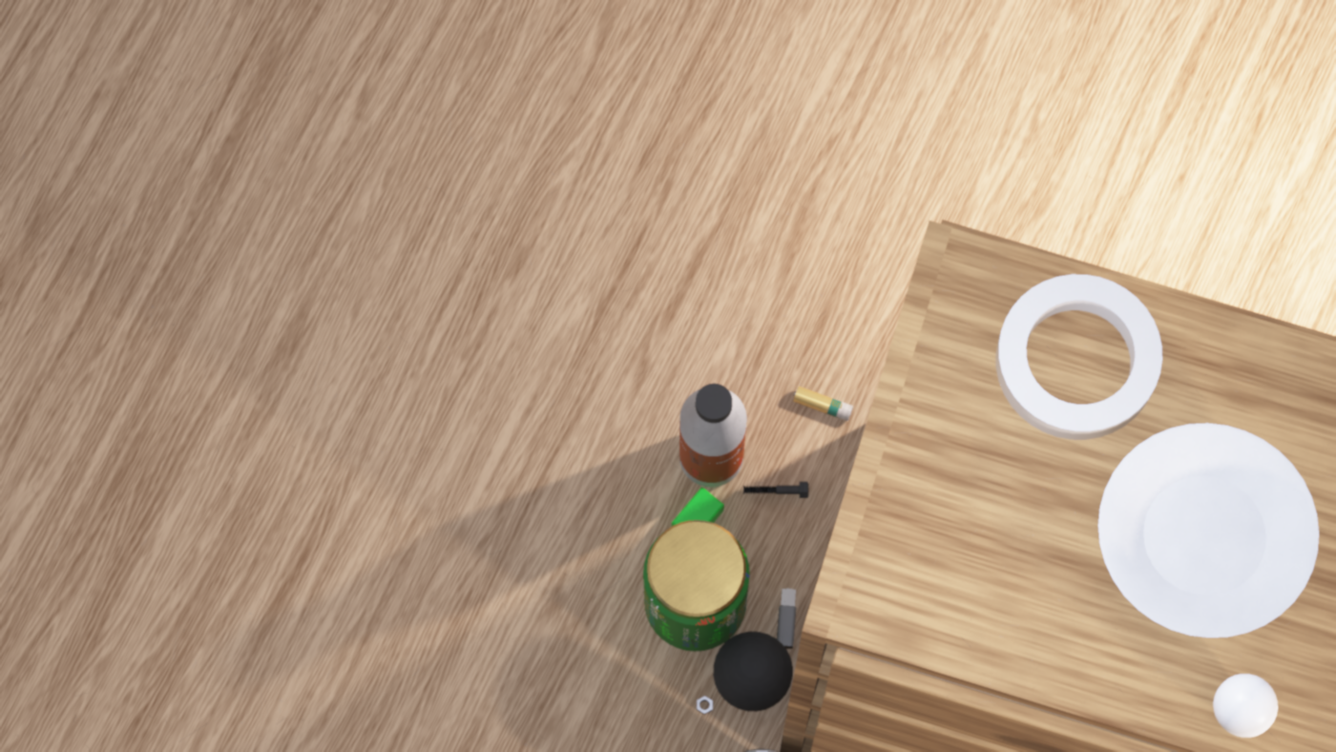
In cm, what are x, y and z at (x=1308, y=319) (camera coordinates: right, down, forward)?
(55.5, -4.9, 292.9)

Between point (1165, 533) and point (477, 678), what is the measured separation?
728 mm

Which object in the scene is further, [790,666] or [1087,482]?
[790,666]

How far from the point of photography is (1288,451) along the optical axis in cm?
235.8

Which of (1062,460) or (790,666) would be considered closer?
(1062,460)

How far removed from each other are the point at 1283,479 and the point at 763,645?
0.589 meters

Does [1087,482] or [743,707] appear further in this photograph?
[743,707]

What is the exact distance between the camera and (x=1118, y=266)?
2.942m

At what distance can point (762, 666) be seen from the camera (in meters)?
2.778

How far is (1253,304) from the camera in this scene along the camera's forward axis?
293.2cm

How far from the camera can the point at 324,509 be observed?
113.47 inches

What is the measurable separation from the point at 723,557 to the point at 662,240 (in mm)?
346

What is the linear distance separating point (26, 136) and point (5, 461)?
295mm

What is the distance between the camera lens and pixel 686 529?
273.9cm

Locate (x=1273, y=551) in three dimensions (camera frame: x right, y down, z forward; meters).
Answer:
(0.418, 0.121, 2.331)

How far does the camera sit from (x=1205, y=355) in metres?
2.377

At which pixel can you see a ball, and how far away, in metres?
(1245,705), 2.265 metres

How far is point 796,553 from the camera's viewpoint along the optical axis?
9.420 feet
